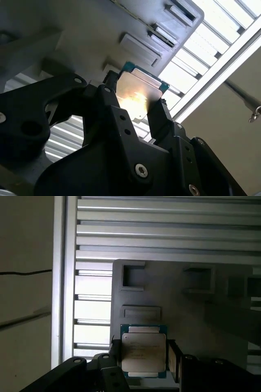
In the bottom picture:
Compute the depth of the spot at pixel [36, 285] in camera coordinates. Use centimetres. 108.6
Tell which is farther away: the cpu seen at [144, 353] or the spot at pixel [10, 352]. spot at pixel [10, 352]
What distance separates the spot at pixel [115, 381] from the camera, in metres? 0.083
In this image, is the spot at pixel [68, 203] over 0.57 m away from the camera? No.
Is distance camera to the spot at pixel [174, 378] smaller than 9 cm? No.
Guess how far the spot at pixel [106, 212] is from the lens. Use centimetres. 25.2
